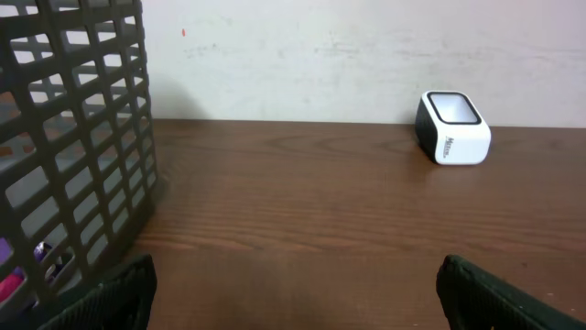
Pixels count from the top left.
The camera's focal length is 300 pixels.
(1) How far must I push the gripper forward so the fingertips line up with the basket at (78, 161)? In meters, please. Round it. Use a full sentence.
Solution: Projected onto the approach axis, the distance from the fingertips to the basket at (78, 161) comes to 0.12 m.
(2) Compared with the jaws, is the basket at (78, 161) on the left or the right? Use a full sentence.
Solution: Aligning the TCP with the basket at (78, 161) requires a shift to the left.
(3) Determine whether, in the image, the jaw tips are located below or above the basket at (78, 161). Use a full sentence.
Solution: In the image, the jaw tips are below the basket at (78, 161).
